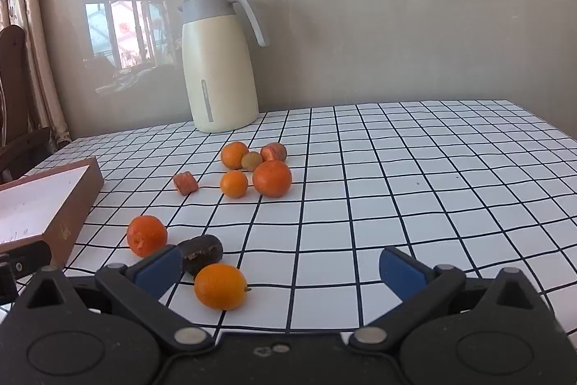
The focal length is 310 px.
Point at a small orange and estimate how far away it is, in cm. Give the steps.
Pixel: (272, 177)
Endpoints: (252, 178), (291, 178)
Span in the image = 291 - 252 = 39 px
Physical span ≈ 4.1 cm
Distance from the camera = focal length * physical span / span in the image = 310 * 4.1 / 39 = 32.6 cm
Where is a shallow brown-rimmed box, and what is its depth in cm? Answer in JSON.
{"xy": [48, 205], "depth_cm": 36.9}
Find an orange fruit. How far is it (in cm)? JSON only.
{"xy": [146, 233], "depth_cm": 24.4}
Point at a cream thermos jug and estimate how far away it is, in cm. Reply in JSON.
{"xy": [219, 78], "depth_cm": 51.1}
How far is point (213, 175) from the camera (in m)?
0.401
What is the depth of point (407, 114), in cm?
52.3
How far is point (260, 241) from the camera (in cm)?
26.5
